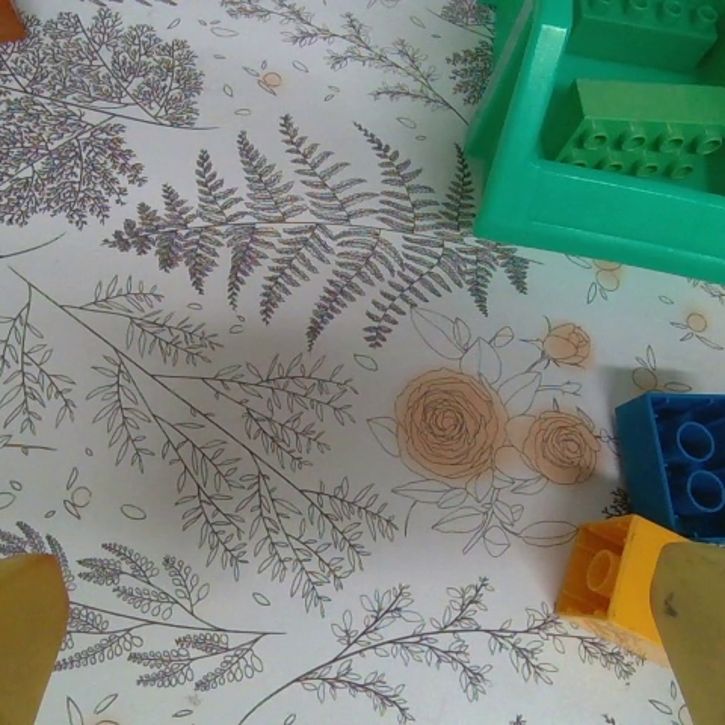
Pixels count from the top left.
Move the blue brick located at [692, 470], not the camera: which way, horizontally, gets it centred in the image?
Answer:
left
Should the gripper move to the right or to the left in order to line up with the orange brick located at [606, 567]?
Answer:
right
Would the gripper's fingertips be short of the orange brick located at [606, 567] after a 8 cm push forward? Yes or no?
Answer:
no
gripper goes 4 cm forward, fingertips short of the blue brick located at [692, 470]? Yes or no?
Answer:
yes
